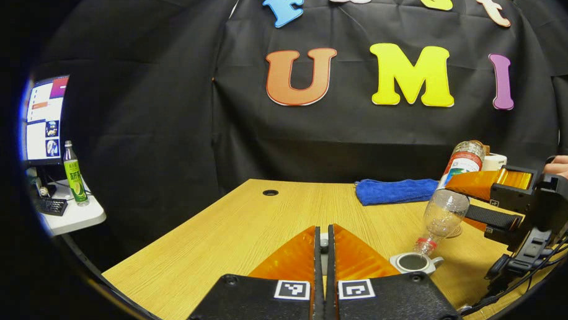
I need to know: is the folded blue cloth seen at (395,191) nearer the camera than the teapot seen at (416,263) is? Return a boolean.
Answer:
False
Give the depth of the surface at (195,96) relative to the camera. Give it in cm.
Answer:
78 centimetres.
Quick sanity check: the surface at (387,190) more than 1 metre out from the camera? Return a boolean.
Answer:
False
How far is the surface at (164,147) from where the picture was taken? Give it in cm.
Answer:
68 centimetres.
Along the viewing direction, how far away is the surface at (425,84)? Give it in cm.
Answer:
57 centimetres.
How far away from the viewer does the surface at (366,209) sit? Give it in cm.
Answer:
50 centimetres.
